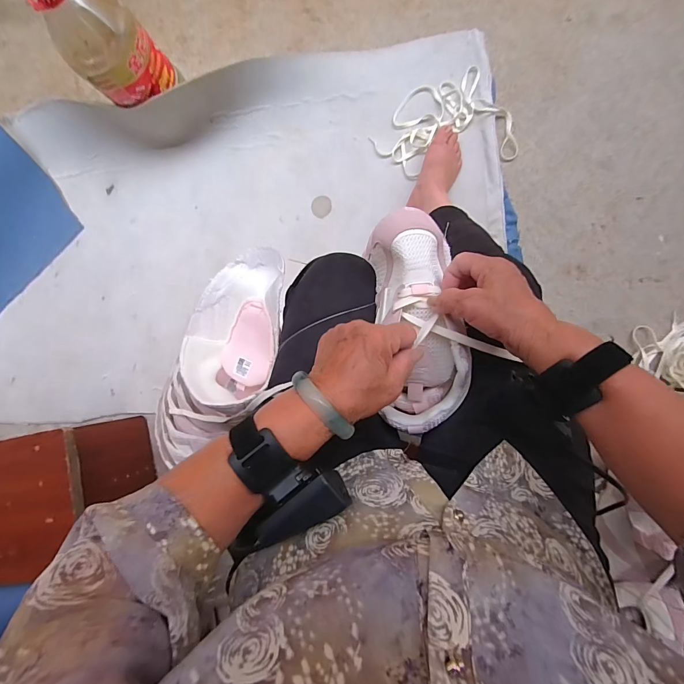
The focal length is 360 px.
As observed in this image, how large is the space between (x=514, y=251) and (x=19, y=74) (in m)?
1.34

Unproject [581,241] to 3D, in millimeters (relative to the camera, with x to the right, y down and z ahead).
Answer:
(470, -198, 701)

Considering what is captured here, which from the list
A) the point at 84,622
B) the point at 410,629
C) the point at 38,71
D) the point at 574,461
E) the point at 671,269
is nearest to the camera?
the point at 410,629

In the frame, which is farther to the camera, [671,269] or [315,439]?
[671,269]

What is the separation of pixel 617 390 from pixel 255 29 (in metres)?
1.03

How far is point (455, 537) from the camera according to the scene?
212 millimetres

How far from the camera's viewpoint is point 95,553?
220 millimetres

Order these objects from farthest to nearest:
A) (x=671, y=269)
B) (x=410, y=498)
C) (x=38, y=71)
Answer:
(x=38, y=71) → (x=671, y=269) → (x=410, y=498)

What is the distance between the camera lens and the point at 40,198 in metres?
0.93

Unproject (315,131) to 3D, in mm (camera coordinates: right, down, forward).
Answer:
(-59, -466, 787)

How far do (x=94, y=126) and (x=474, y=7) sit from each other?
2.854 feet

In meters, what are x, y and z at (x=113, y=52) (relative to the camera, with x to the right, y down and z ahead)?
(-0.407, -0.516, 0.636)

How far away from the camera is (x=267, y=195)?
0.81m

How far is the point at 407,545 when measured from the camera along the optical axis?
21.5 cm

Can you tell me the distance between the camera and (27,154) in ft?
2.94

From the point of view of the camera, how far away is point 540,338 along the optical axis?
27.0 cm

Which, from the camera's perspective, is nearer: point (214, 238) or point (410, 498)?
point (410, 498)

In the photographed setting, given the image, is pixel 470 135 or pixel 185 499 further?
pixel 470 135

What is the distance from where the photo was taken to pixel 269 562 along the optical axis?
29.5cm

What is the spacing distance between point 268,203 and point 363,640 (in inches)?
31.76

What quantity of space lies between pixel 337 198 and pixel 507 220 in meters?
0.36

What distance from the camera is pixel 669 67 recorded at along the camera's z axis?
26.48 inches

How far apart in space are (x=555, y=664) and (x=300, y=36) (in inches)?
42.88
